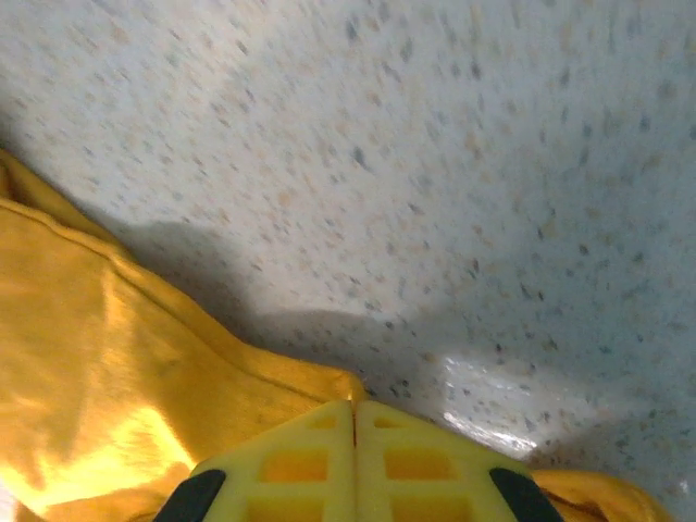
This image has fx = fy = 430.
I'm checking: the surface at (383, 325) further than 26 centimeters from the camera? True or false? False
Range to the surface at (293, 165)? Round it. 12 centimeters
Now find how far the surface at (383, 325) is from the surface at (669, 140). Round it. 8 centimeters
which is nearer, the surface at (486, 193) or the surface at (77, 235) The surface at (486, 193)
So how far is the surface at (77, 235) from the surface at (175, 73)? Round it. 7 centimeters
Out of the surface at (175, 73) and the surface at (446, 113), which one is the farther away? The surface at (175, 73)
